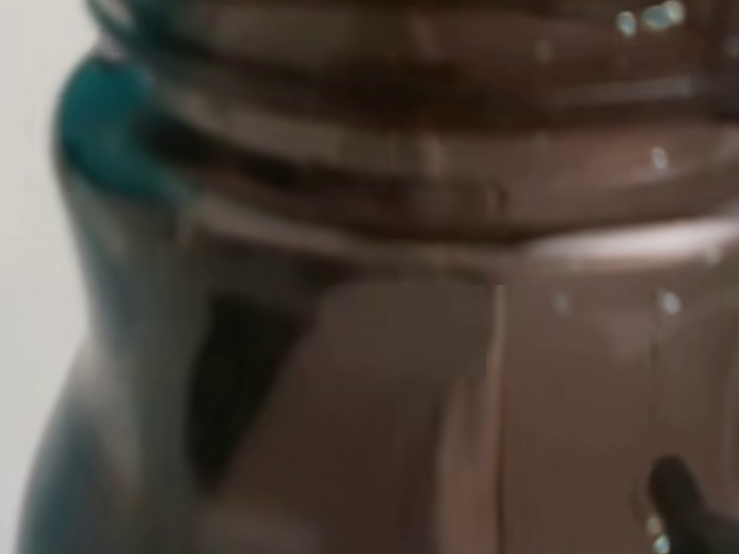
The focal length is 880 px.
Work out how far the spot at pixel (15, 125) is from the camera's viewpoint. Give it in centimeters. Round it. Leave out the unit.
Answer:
26
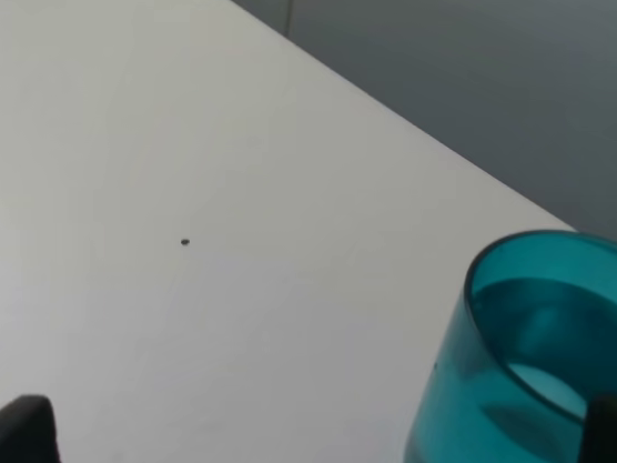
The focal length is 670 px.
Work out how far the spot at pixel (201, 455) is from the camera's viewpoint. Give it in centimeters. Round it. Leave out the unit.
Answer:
23
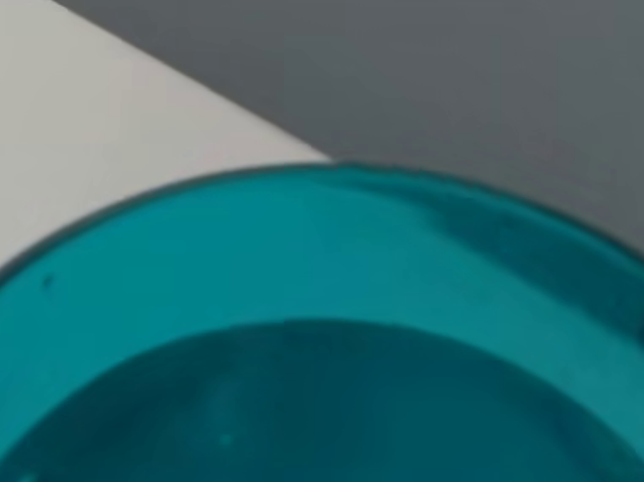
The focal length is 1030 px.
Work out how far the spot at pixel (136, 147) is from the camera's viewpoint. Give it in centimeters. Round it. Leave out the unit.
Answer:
29
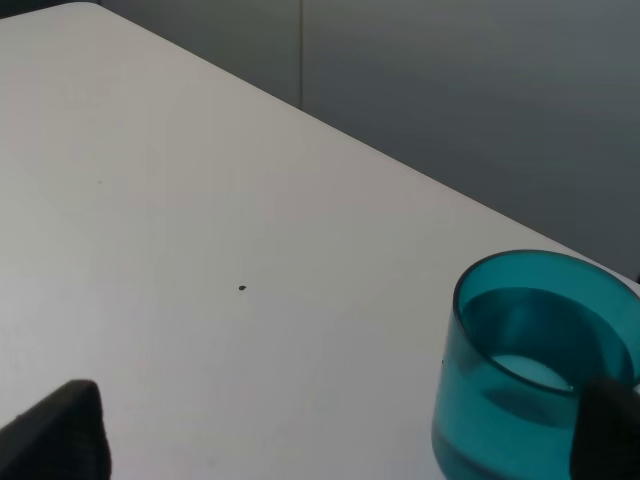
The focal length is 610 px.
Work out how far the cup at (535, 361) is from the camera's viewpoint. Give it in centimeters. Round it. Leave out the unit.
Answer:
27
